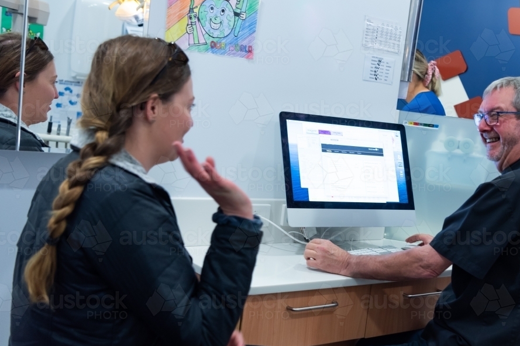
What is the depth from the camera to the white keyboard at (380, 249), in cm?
194.9
